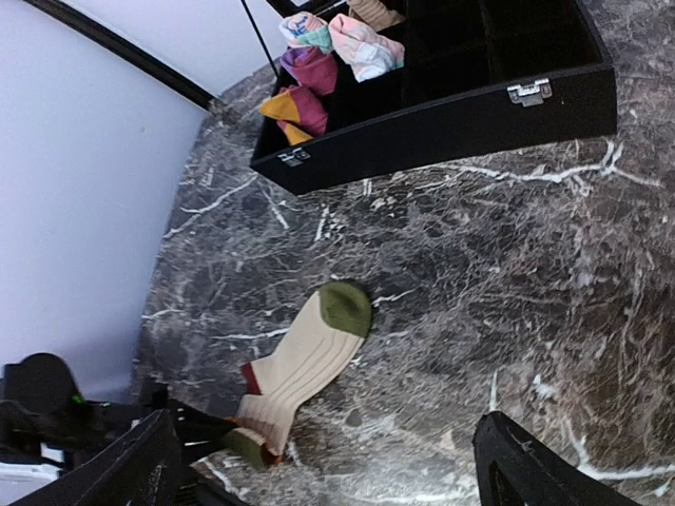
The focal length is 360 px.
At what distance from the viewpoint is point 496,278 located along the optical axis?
25.1 cm

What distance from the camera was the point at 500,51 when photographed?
25.4 centimetres

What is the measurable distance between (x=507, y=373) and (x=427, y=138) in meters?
0.197

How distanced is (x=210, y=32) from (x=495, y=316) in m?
0.710

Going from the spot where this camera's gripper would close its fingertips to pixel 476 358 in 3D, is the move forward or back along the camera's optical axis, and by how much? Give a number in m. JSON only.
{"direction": "forward", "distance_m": 0.147}

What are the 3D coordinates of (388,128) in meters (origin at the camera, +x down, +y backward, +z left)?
(-0.104, -0.284, -0.051)

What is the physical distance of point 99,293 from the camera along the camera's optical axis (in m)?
0.597

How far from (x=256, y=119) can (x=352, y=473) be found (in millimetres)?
538

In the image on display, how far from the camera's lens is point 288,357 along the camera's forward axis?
35.1 centimetres

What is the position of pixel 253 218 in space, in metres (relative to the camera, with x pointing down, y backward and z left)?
(-0.047, -0.478, 0.099)

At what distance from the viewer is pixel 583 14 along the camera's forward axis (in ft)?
0.586

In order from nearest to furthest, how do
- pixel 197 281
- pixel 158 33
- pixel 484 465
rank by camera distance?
pixel 484 465 < pixel 197 281 < pixel 158 33

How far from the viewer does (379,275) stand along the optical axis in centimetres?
32.1

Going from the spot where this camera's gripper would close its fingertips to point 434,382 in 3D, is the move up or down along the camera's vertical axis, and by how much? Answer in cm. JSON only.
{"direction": "down", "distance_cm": 4.6}

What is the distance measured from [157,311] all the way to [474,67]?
0.591 metres

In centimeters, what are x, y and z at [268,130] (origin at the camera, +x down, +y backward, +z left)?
(-14.2, -39.5, 6.8)

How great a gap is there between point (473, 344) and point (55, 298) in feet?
2.197

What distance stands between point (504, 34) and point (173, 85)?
745 millimetres

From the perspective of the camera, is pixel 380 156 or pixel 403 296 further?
pixel 380 156

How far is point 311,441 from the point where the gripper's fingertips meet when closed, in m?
0.242

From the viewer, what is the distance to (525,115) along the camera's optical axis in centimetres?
23.0

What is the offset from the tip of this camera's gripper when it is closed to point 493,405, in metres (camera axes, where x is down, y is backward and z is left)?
(0.054, -0.126, -0.116)

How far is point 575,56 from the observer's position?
0.725ft

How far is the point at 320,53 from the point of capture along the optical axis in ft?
1.180

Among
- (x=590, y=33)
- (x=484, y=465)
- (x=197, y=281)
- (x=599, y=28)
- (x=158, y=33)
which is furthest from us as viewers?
(x=158, y=33)

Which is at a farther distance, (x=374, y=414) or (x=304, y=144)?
(x=304, y=144)
